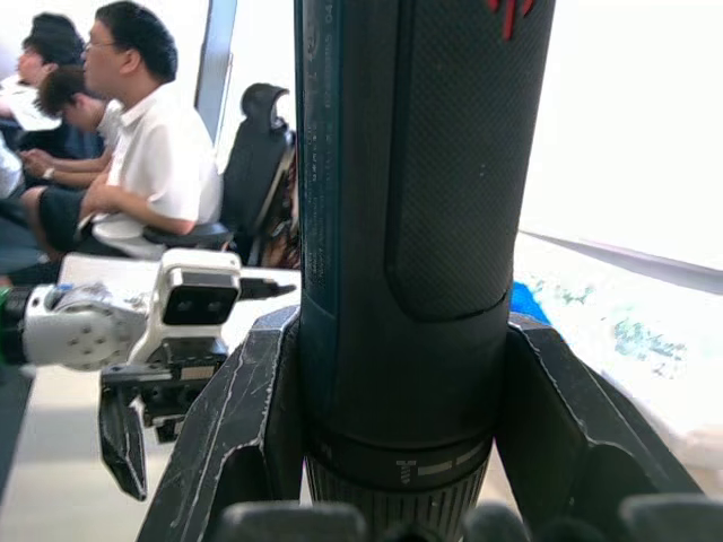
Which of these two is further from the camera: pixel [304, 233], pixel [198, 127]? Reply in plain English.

Of the two, pixel [304, 233] and pixel [198, 127], the farther is pixel [198, 127].

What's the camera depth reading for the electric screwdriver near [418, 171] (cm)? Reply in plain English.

The depth at the electric screwdriver near [418, 171] is 5.8 centimeters.

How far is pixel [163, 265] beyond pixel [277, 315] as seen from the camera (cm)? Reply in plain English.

Taking pixel [277, 315] as the reference, pixel [163, 265] is farther away by 18.3 centimeters.

